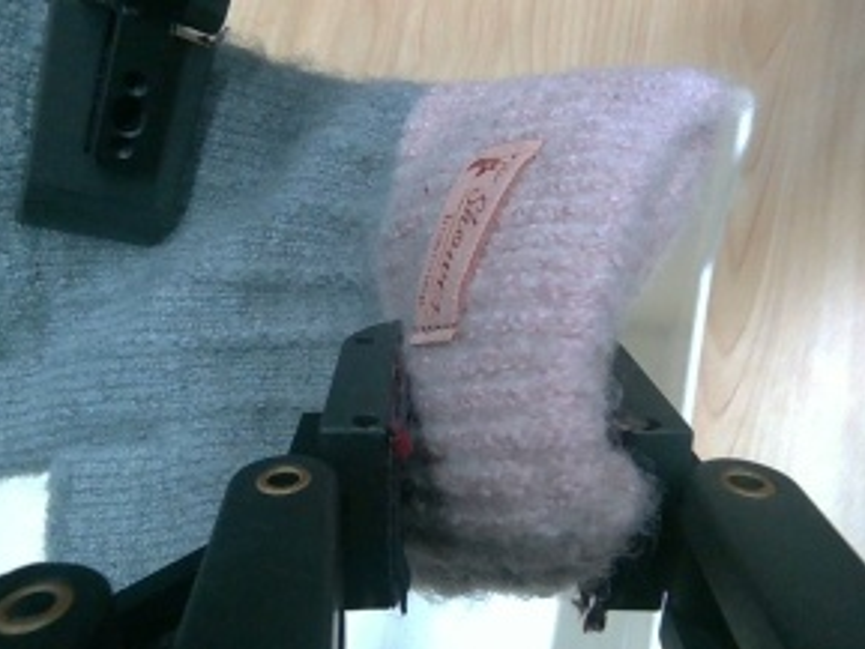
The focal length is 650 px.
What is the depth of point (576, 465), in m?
0.08
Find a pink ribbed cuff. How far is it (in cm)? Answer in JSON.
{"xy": [537, 270], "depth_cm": 8.7}
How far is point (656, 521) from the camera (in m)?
0.08
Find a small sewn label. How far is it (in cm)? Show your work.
Pixel: (462, 243)
Edge pixels: (416, 346), (506, 143)
Size in pixels = √((506 − 416)² + (346 − 143)²) = 222 px
Physical size ≈ 3.6 cm
Distance from the camera = focal length × physical size / size in pixels = 650 × 3.6 / 222 = 10.5 cm
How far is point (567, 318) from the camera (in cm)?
8.3
